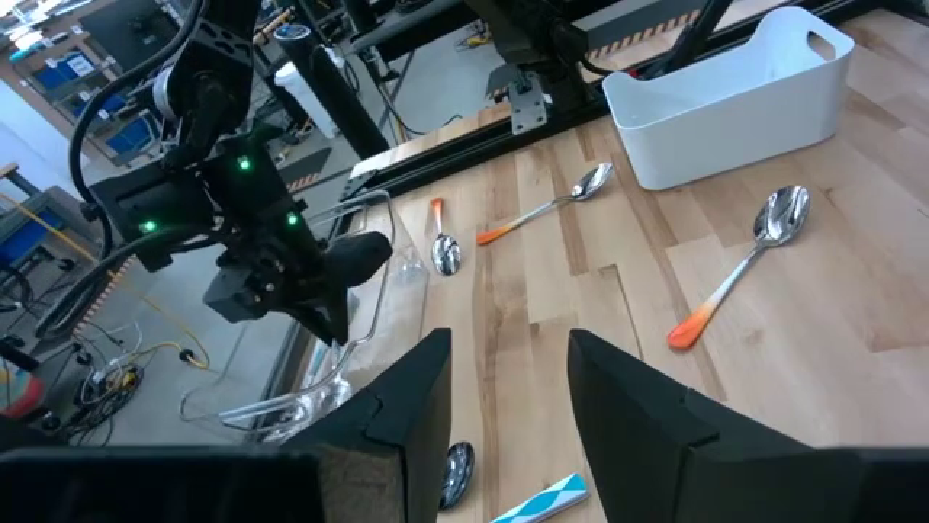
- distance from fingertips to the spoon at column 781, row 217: 35.8 centimeters.
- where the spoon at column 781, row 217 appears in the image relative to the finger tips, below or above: Above.
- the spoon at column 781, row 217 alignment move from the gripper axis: Right by 23.7 centimeters, down by 3.5 centimeters.
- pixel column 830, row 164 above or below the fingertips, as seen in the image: Above.
